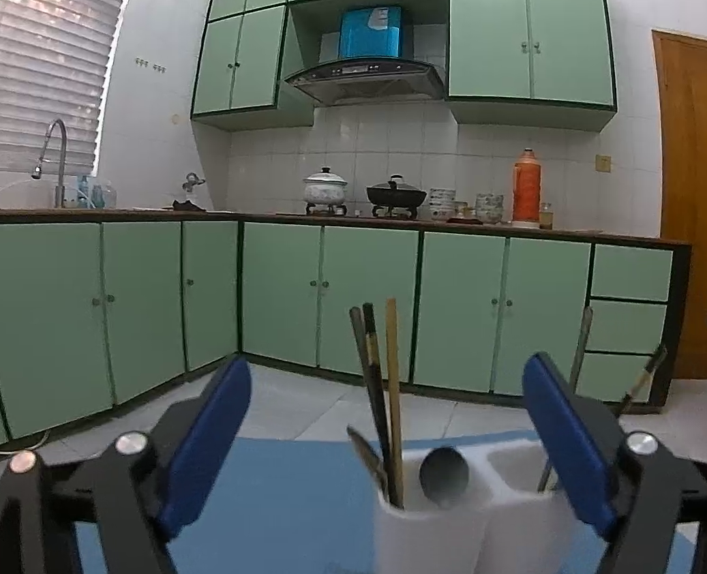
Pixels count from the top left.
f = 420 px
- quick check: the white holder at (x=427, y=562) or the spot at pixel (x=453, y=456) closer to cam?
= white holder at (x=427, y=562)
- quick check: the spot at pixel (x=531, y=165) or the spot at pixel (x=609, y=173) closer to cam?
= spot at pixel (x=531, y=165)
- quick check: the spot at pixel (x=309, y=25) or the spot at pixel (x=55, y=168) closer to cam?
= spot at pixel (x=55, y=168)
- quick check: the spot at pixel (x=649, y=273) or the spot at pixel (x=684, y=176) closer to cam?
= spot at pixel (x=649, y=273)
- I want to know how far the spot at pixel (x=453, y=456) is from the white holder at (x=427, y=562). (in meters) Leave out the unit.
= 0.08
